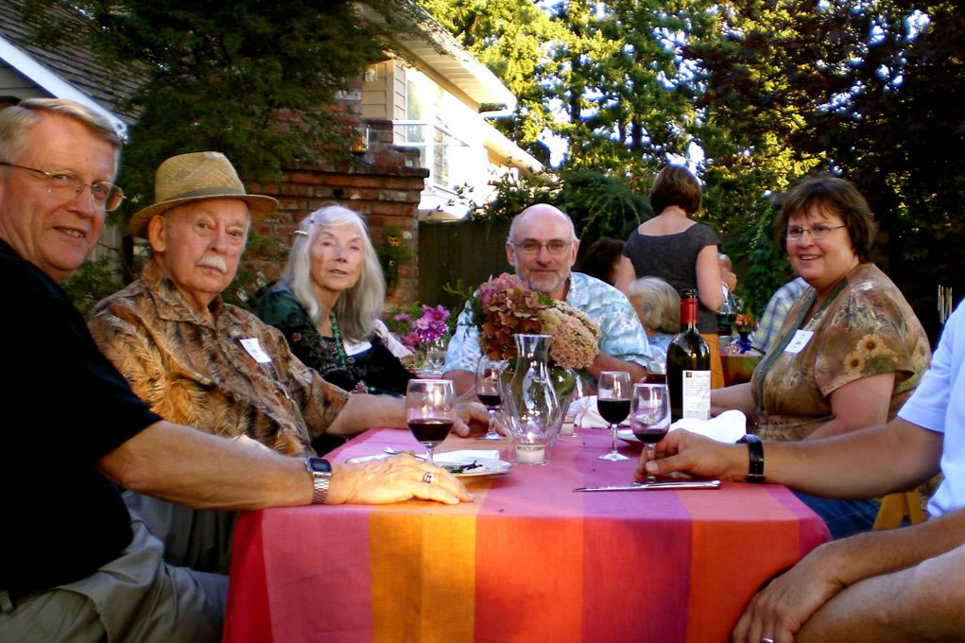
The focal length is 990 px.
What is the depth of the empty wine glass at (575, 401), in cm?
304.1
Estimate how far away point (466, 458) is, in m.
2.287
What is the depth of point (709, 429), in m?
2.373
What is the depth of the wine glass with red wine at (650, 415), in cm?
230.5
